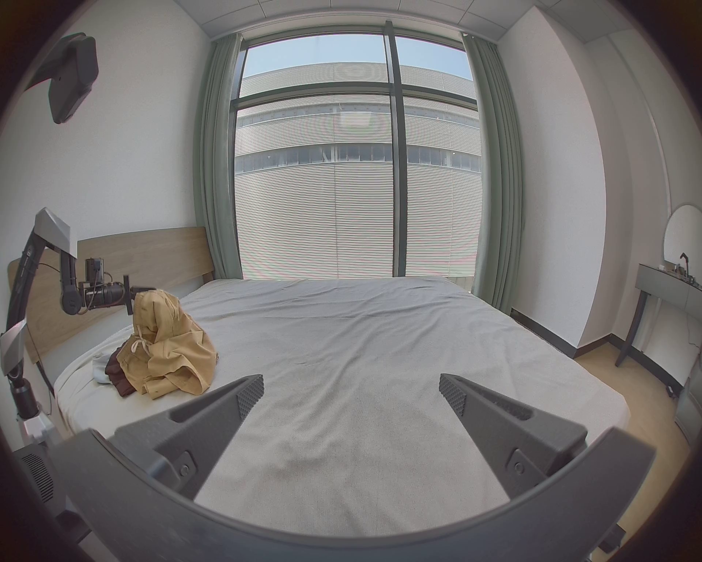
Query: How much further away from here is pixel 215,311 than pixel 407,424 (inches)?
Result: 21.4 inches
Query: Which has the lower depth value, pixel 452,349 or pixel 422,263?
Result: pixel 452,349
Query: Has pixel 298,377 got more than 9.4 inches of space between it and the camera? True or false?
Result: true
